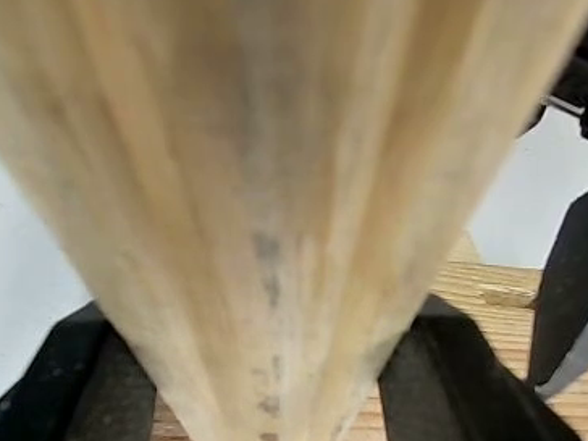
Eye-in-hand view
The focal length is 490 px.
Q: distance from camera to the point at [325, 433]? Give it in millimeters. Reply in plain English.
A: From the viewpoint of this photo, the point at [325, 433] is 97 mm away.
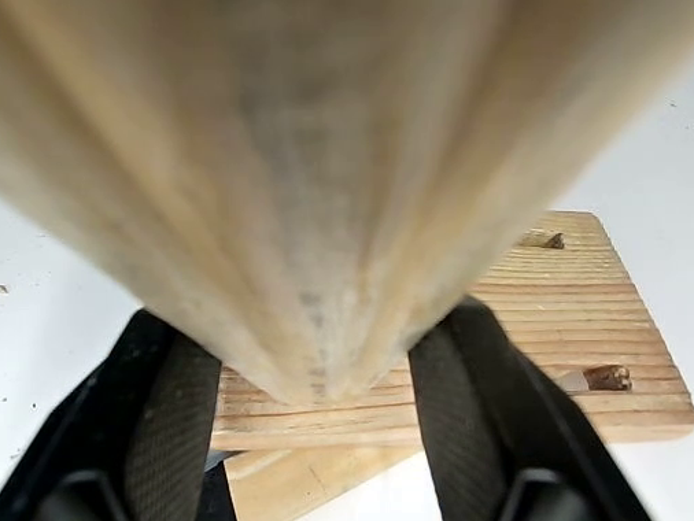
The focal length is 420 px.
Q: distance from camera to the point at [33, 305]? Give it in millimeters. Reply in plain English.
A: From the viewpoint of this photo, the point at [33, 305] is 212 mm away.
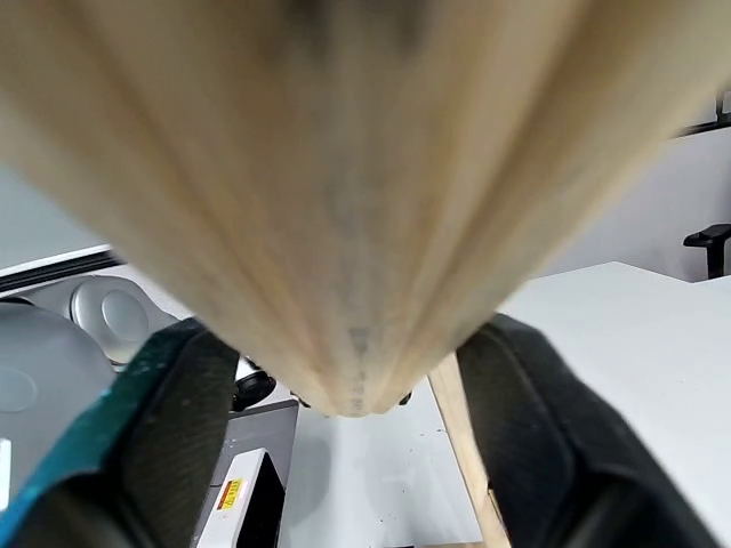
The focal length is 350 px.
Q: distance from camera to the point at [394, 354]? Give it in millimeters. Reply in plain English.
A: From the viewpoint of this photo, the point at [394, 354] is 76 mm away.
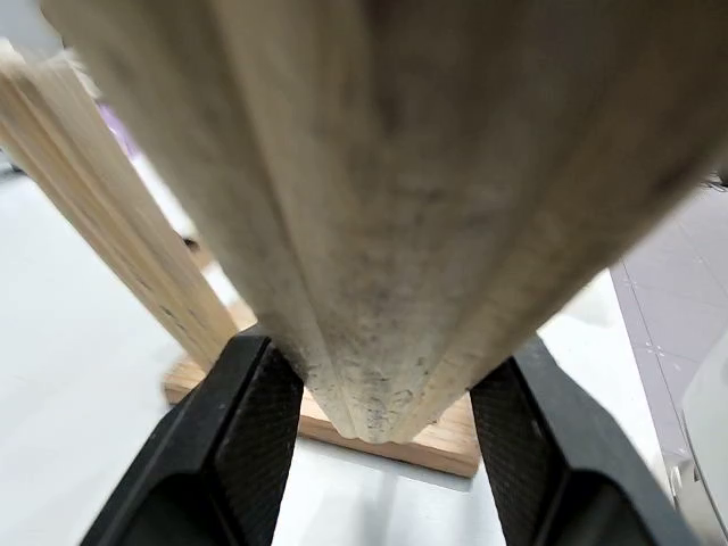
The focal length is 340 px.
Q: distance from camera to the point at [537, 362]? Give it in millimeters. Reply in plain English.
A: From the viewpoint of this photo, the point at [537, 362] is 65 mm away.
